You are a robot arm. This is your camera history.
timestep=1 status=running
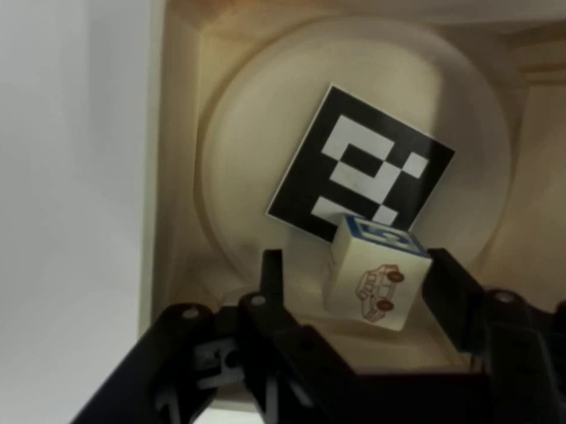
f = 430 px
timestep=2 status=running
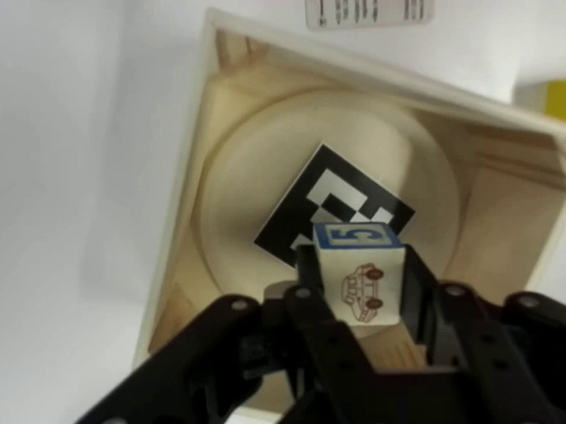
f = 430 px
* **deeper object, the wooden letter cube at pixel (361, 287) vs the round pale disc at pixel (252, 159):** the round pale disc
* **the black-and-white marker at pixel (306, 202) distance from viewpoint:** 18.8 cm
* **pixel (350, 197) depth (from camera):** 18.9 cm
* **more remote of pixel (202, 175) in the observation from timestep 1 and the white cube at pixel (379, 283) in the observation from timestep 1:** pixel (202, 175) in the observation from timestep 1
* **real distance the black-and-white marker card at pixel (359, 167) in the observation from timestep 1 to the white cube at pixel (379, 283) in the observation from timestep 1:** 4.4 cm
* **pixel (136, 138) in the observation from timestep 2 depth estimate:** 18.4 cm
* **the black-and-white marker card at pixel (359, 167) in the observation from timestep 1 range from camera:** 16.0 cm
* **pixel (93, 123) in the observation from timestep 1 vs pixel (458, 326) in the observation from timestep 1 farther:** pixel (93, 123) in the observation from timestep 1
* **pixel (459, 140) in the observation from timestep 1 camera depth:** 16.0 cm
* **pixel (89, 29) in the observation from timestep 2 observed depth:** 17.1 cm
